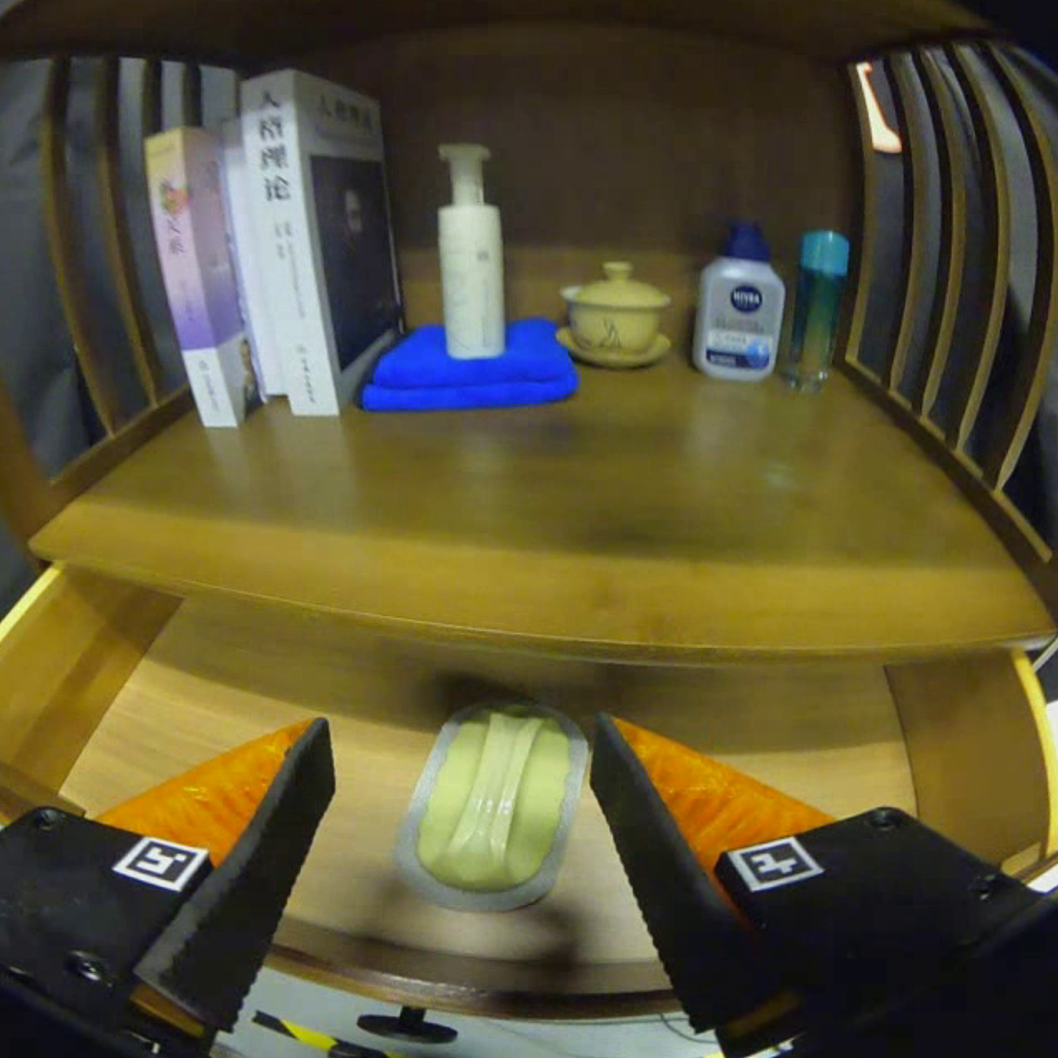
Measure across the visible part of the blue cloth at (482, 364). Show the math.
True size ≈ 12.7 cm
Edge pixels: (374, 370), (570, 360)
Size in pixels = √((570 - 374)² + (370 - 360)²) = 196 px
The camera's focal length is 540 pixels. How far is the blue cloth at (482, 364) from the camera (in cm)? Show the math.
Distance from the camera = focal length × true size / size in pixels = 540 × 12.7 / 196 = 35.0 cm
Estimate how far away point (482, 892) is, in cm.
18.2
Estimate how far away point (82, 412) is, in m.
0.69
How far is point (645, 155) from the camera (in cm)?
32.8
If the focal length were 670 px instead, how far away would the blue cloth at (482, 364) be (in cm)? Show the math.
Distance from the camera = focal length × true size / size in pixels = 670 × 12.7 / 196 = 43.4 cm
